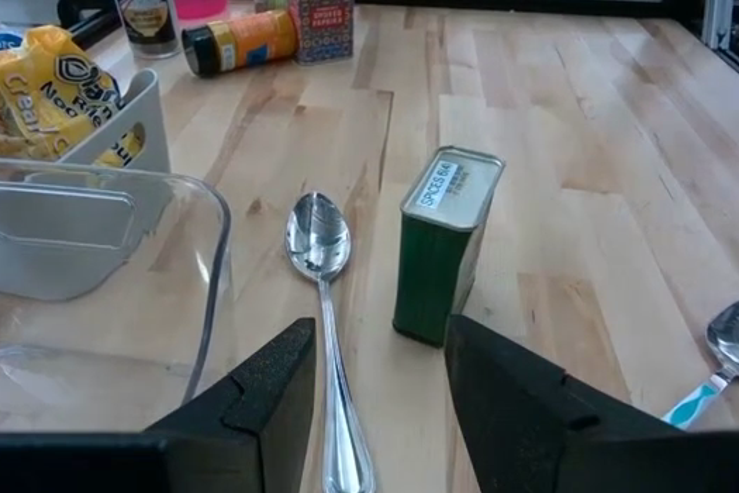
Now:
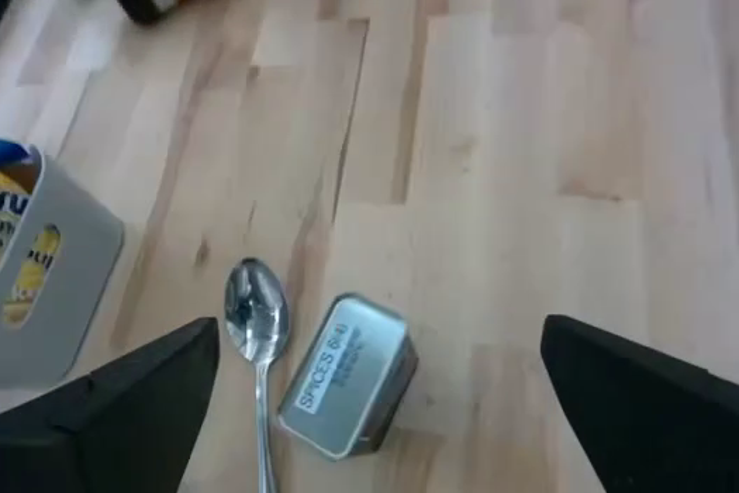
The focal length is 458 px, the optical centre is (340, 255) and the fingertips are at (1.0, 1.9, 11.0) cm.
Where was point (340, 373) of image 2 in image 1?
[452, 187]
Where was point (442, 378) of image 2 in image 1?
[495, 298]
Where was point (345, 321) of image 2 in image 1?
[448, 161]
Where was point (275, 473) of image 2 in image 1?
[345, 376]
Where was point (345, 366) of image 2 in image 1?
[456, 184]
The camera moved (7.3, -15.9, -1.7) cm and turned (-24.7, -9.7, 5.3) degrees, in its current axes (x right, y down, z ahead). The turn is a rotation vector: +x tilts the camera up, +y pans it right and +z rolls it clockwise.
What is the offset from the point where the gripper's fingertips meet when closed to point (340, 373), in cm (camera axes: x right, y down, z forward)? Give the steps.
Match in image 1: (452, 187)
Lens distortion: small
Corrected for the turn = (452, 187) rotated by (24.7, 9.7, -5.3) degrees = (552, -76)
Disparity in y = -76 − 373 = -449 px
Pixels from centre = -76 − 255 = -331 px
Depth = (focal length × move down − pixels from centre × move ahead) / disparity = (458 × (-15.9) − (-331) × (-1.7)) / (-449) = (-7282.2 − 562.7) / (-449) = -7844.9 / (-449) = 17.5 cm
Right of the camera = (x − centre x) × depth / focal length = (340 − 340) × 17.5 / 458 = 0.0 cm
Down from the camera = (y − centre y) × depth / focal length = (373 − 255) × 17.5 / 458 = 4.5 cm
Offset = (right, down, depth) − fingertips = (0.0, 4.5, 17.5) − (1.0, 1.9, 11.0) = (-1.0, 2.6, 6.5) cm
Is that point where the fingertips would close? no
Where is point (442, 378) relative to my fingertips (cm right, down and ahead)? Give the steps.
Match in image 1: (495, 298)
Lens distortion: small
Corrected for the turn = (495, 298) rotated by (24.7, 9.7, -5.3) degrees = (596, 68)
Disparity in y = 68 − 378 = -310 px
Pixels from centre = 68 − 255 = -187 px
Depth = (focal length × move down − pixels from centre × move ahead) / disparity = (458 × (-15.9) − (-187) × (-1.7)) / (-310) = (-7282.2 − 317.9) / (-310) = -7600.1 / (-310) = 24.5 cm
Right of the camera = (x − centre x) × depth / focal length = (442 − 340) × 24.5 / 458 = 5.5 cm
Down from the camera = (y − centre y) × depth / focal length = (378 − 255) × 24.5 / 458 = 6.6 cm
Offset = (right, down, depth) − fingertips = (5.5, 6.6, 24.5) − (1.0, 1.9, 11.0) = (4.5, 4.7, 13.5) cm
Is that point where the fingertips would close? no
